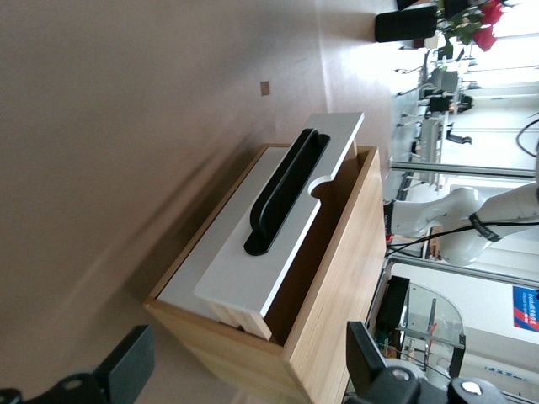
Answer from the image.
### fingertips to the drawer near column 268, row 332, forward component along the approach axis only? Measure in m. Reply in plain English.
Roughly 0.148 m ahead of the tips.

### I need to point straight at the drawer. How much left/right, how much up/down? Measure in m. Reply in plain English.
Slide 0.006 m to the right and 0.075 m down.

